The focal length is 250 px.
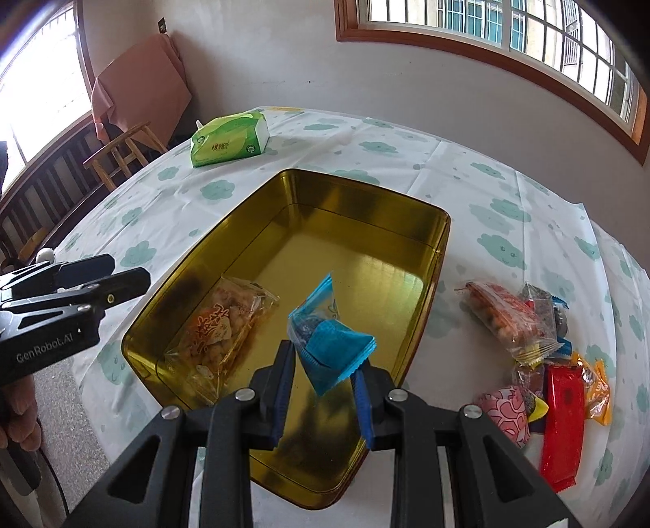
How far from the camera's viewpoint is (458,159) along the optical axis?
355 mm

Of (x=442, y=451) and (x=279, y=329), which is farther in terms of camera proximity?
(x=279, y=329)

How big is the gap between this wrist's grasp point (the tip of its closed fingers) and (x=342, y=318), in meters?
0.070

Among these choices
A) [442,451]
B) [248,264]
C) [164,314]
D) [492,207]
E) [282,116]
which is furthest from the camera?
[282,116]

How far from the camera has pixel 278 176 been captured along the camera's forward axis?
0.240m

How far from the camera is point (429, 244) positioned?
224mm

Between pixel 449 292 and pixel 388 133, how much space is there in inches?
14.38

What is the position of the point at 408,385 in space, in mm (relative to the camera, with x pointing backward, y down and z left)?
(-161, 75, -63)

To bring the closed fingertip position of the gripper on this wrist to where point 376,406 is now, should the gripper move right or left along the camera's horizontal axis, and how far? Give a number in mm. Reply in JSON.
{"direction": "right", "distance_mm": 18}

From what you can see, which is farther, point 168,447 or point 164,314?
point 164,314

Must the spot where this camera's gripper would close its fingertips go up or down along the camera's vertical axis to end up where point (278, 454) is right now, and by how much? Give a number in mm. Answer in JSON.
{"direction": "down", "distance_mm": 80}

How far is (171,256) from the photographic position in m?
0.253

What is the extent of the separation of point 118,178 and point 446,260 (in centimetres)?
183.2

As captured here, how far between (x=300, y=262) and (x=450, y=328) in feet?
0.482

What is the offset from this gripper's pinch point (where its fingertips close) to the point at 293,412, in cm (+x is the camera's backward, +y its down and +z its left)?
(-2.7, 5.5, 2.0)

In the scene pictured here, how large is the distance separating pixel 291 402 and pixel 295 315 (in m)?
0.080

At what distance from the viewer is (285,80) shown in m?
1.102

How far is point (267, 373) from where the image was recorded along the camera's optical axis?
9.1 cm

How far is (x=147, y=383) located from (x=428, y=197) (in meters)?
0.345

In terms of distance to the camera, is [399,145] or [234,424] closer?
[234,424]

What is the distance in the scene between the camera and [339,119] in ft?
1.564

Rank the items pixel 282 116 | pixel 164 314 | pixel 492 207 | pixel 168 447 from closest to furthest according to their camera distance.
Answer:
pixel 168 447 < pixel 164 314 < pixel 492 207 < pixel 282 116

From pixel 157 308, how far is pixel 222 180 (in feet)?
0.814

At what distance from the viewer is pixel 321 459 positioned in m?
0.135

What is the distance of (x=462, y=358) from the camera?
0.167 meters

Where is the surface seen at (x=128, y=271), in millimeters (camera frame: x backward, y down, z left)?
(-124, -6, 121)

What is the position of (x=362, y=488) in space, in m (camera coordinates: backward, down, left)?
(-0.120, 0.136, -0.028)
